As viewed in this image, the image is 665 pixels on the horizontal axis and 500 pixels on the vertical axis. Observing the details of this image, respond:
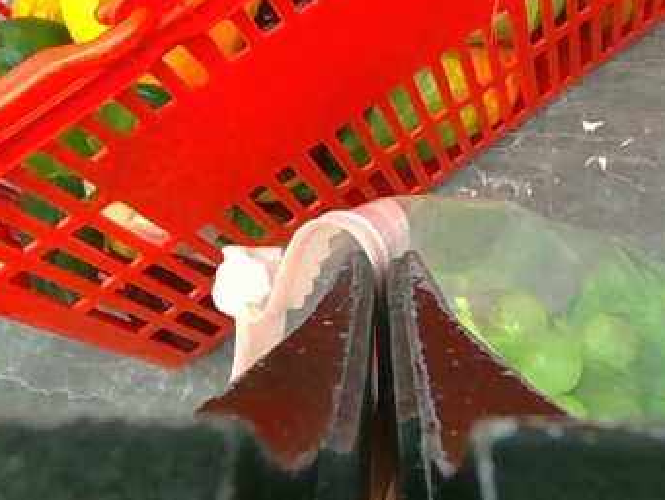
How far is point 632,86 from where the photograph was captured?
0.457m

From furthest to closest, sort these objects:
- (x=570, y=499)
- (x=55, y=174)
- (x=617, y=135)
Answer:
(x=617, y=135) > (x=55, y=174) > (x=570, y=499)

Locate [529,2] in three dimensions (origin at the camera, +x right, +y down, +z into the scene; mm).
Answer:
(93, -117, 384)

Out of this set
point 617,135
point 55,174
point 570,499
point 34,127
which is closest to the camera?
point 570,499

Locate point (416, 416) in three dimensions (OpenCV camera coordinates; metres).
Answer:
(0.008, 0.015, 0.080)

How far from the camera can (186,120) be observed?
0.317m

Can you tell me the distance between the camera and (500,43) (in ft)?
1.310

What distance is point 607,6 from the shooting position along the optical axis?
0.420 meters

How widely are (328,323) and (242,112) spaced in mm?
236

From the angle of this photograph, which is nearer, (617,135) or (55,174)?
(55,174)

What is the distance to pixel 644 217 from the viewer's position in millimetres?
423

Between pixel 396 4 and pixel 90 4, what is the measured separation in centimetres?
19.7

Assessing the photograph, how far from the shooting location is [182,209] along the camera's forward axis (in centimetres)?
35.7

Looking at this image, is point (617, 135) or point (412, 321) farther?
point (617, 135)

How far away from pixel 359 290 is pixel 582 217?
338mm

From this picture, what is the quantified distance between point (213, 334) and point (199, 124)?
0.545 feet

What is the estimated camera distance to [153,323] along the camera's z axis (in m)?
0.417

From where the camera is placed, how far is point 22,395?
0.520 m

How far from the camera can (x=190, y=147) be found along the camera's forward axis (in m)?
0.333

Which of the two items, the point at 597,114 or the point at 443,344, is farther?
the point at 597,114

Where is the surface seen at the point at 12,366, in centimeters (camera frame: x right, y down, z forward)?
(-19.2, 6.9, 53.2)

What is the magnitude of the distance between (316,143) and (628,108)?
190 mm

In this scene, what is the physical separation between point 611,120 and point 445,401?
0.406m
